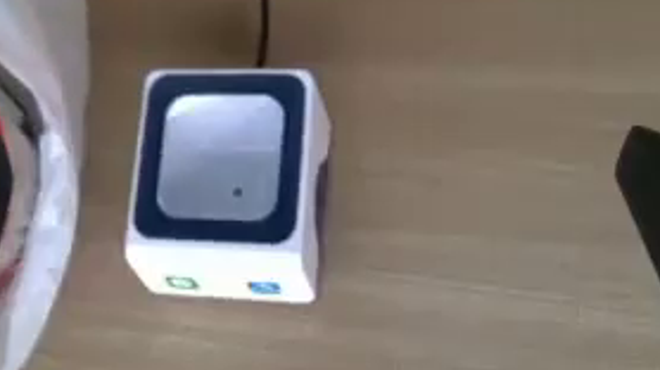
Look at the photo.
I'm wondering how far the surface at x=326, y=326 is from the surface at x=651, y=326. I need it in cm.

16.4 cm or so.

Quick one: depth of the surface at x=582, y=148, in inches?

Roughly 17.8 in from the viewpoint.

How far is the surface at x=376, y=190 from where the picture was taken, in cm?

The camera is 45.3 cm from the surface at x=376, y=190.

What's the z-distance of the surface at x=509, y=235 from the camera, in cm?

I'd estimate 43.5 cm.

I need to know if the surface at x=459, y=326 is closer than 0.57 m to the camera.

yes

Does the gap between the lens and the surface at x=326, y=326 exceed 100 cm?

no

